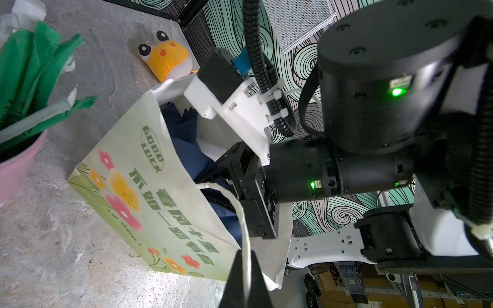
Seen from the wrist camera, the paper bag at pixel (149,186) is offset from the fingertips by 3.5 inches left.
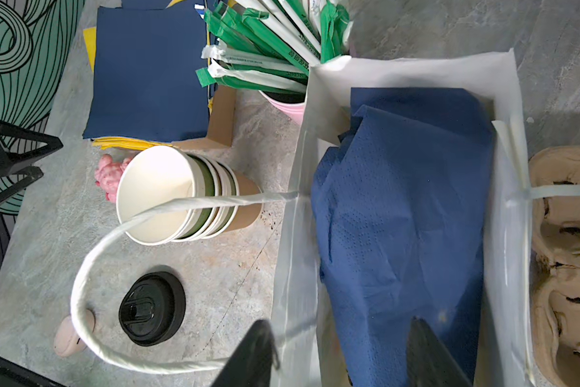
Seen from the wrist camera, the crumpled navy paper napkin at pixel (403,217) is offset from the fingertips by 1.5 inches right.
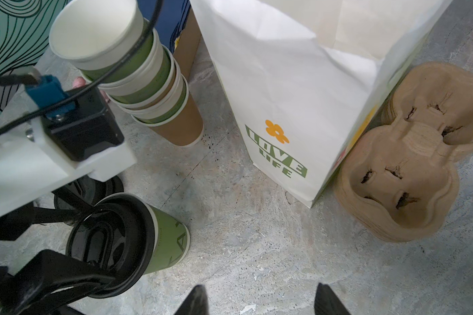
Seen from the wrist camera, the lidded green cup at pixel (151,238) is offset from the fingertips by 4.2 inches left.
